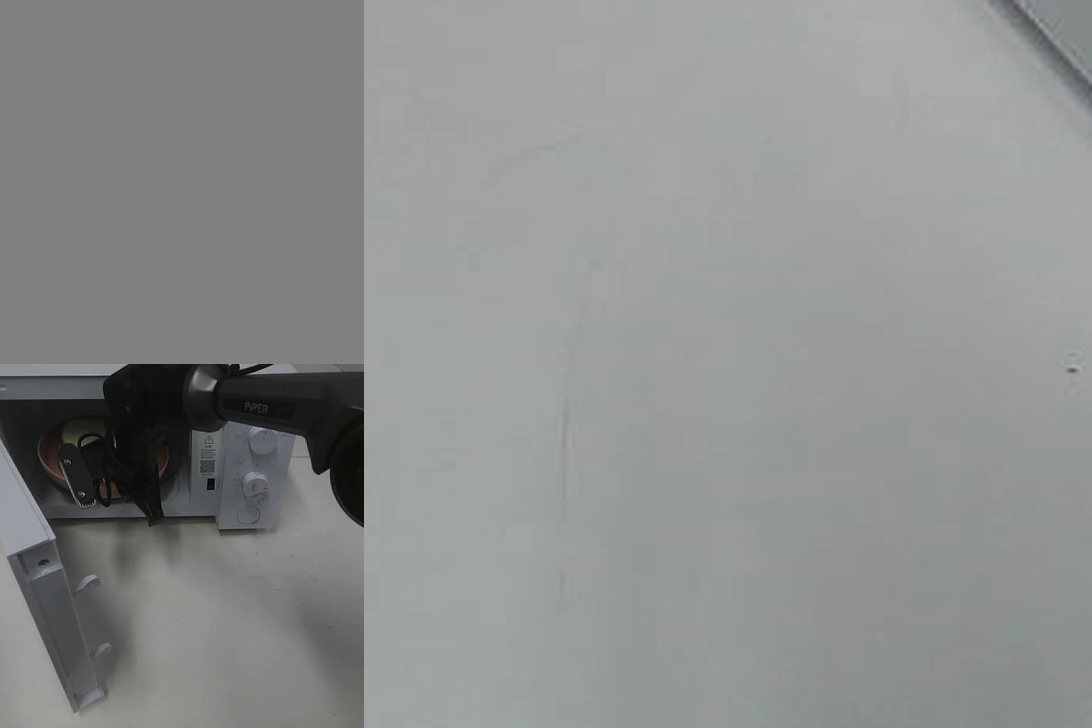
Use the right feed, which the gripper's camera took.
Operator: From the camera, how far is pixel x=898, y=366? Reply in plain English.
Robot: The estimated depth of pixel x=898, y=366 from the camera is 42.1 centimeters.
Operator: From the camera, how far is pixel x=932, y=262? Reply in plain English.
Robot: The estimated depth of pixel x=932, y=262 from the camera is 43.9 centimeters.
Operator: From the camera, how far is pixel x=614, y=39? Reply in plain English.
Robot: The estimated depth of pixel x=614, y=39 from the camera is 48.7 centimeters.
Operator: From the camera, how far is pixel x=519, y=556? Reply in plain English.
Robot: The estimated depth of pixel x=519, y=556 from the camera is 39.4 centimeters.
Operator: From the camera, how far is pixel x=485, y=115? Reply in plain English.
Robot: The estimated depth of pixel x=485, y=115 from the camera is 47.0 centimeters.
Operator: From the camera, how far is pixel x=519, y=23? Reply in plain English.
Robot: The estimated depth of pixel x=519, y=23 from the camera is 49.0 centimeters.
